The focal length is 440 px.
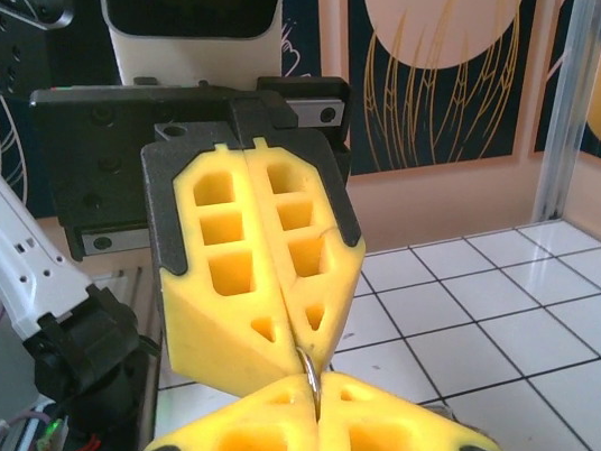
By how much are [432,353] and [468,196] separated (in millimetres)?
389

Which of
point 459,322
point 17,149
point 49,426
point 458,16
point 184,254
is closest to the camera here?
point 184,254

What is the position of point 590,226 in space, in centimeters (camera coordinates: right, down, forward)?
(52.4, 0.1, 78.7)

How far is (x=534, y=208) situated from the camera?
86.2 centimetres

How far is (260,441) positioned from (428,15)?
72.4cm

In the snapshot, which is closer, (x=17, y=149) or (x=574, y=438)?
(x=574, y=438)

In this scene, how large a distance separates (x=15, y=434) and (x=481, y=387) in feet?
1.63

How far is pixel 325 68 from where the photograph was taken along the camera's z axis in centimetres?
67.1

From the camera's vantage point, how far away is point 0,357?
1.858 ft

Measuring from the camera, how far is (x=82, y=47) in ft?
0.68

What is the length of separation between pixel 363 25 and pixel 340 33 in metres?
0.04

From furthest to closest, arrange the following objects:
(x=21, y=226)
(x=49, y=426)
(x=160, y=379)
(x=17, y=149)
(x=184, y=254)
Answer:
(x=17, y=149) > (x=160, y=379) > (x=49, y=426) > (x=21, y=226) > (x=184, y=254)

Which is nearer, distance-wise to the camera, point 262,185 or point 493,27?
point 262,185

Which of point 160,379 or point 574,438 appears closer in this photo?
point 574,438

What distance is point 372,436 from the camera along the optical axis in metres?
0.07

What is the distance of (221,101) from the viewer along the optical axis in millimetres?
132

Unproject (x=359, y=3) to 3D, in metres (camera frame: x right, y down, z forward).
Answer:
(0.085, -0.320, 0.642)

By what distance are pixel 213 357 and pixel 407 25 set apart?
684mm

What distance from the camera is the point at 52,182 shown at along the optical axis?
12.9 cm

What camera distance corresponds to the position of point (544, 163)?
0.82m

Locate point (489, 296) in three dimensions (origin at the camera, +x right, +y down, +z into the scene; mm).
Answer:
(263, 99, 610)

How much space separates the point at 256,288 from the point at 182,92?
0.07 meters

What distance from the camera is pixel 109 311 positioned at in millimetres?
412
